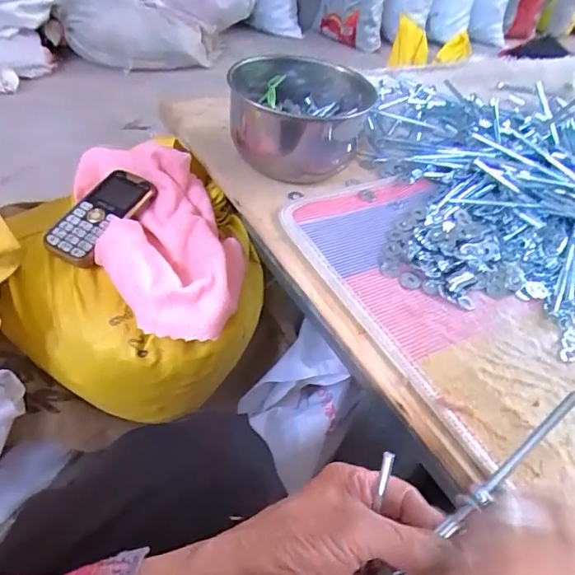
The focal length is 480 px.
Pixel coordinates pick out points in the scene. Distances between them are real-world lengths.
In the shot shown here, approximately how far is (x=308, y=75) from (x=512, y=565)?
22.17 inches

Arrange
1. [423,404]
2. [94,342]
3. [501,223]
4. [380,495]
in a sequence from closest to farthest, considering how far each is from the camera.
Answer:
[380,495], [423,404], [94,342], [501,223]

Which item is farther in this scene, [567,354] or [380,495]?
[567,354]

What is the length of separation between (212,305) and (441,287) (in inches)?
8.76

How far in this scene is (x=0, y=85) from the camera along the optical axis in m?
1.439

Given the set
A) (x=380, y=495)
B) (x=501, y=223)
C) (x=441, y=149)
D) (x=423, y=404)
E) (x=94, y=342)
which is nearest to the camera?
(x=380, y=495)

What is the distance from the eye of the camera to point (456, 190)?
1.900ft

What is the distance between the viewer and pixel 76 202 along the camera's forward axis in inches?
20.68

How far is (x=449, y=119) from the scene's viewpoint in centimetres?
75.6

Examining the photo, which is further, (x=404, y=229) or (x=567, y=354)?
(x=404, y=229)

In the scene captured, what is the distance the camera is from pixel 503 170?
57.9 centimetres

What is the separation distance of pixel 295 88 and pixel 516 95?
0.487m

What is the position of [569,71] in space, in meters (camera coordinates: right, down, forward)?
(0.594, -0.455, 1.009)

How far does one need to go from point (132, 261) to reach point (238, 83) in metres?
0.261

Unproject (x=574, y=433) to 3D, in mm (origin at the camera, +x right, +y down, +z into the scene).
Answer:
(218, 111, 364)

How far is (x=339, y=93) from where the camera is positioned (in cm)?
64.7

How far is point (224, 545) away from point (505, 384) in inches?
9.99

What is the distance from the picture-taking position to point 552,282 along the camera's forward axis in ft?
1.583

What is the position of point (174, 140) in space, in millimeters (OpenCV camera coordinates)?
(-139, -181, 590)

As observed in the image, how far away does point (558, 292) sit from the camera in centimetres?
47.1

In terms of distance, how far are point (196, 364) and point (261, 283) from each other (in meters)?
0.128

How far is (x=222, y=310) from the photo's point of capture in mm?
477

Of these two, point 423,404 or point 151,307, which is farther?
point 151,307
